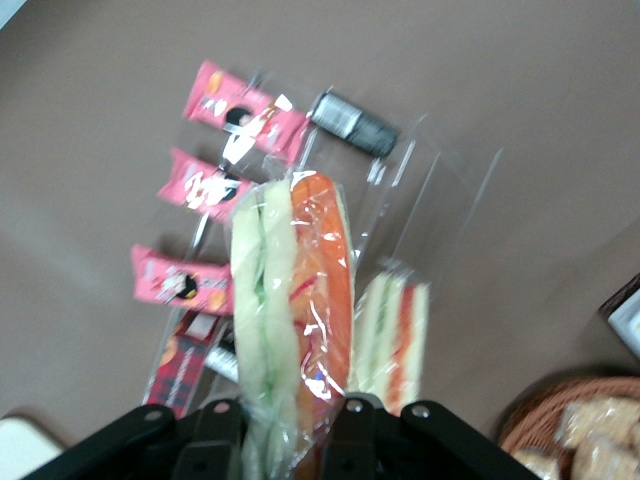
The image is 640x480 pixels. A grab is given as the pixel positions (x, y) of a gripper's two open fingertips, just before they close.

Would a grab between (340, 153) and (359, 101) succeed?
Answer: Yes

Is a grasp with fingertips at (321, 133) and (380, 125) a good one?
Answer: No

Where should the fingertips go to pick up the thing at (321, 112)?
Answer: [[338, 153], [364, 103]]

